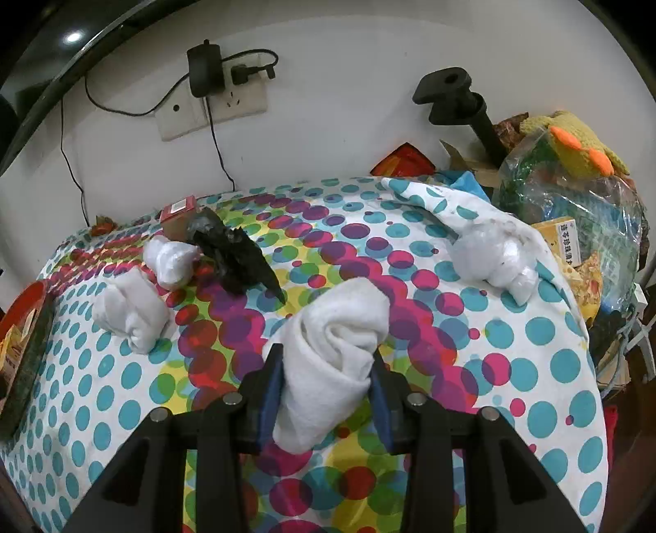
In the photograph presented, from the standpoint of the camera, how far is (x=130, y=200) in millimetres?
346

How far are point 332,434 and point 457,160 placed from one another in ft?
1.173

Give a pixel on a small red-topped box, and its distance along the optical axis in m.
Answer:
(178, 224), 0.242 m

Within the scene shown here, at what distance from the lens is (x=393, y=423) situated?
6.7 cm

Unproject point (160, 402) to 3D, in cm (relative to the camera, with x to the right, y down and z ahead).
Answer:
(-11.2, 8.2, 13.3)

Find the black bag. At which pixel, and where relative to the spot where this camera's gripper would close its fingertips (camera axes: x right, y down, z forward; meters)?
[233,254], offset (-0.070, -0.059, 0.057)

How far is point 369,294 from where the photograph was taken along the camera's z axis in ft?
0.333

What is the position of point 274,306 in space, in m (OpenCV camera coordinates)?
(-0.036, 0.017, 0.186)

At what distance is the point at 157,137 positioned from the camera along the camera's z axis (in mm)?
278

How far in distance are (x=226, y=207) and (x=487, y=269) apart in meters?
0.317

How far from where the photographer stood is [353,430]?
0.381 ft

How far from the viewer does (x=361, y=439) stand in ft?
0.369

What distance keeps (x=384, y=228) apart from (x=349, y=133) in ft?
0.533

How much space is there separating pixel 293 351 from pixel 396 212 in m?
0.215

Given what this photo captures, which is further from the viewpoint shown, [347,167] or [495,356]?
[347,167]

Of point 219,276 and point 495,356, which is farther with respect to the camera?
point 219,276

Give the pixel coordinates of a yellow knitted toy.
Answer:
[574, 143]

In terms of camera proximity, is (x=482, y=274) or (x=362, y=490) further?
(x=482, y=274)

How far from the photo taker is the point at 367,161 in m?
0.328

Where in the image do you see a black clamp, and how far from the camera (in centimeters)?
(459, 102), 20.1 centimeters

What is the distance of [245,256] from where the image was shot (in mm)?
178

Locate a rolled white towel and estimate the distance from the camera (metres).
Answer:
(336,348), 0.093 metres
